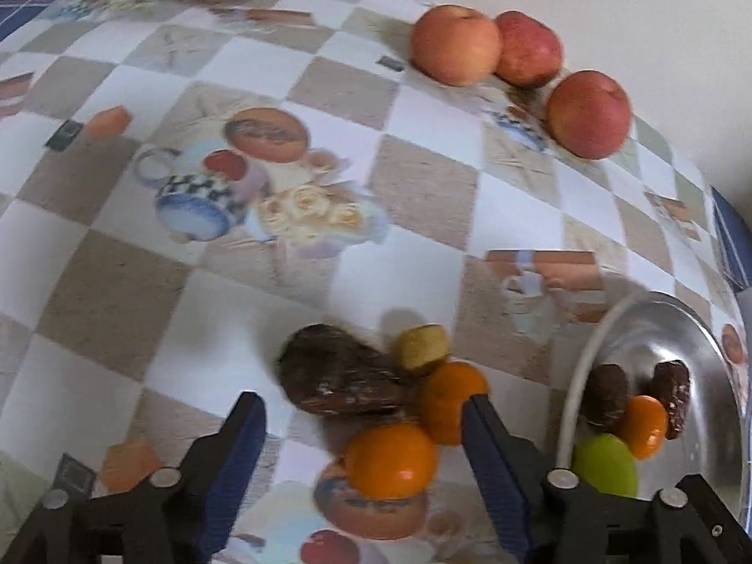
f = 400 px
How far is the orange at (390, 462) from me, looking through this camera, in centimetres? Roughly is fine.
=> Around 14 centimetres.
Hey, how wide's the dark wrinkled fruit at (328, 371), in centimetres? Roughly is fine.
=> That'd be about 3 centimetres.
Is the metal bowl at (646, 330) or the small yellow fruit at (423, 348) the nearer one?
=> The small yellow fruit sits closer.
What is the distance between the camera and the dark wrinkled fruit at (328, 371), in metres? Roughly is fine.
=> Roughly 0.14 metres.
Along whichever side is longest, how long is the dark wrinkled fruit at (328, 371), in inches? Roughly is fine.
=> Looks like 2 inches.
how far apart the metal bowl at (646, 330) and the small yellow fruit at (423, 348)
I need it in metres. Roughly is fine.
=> ~0.18 metres
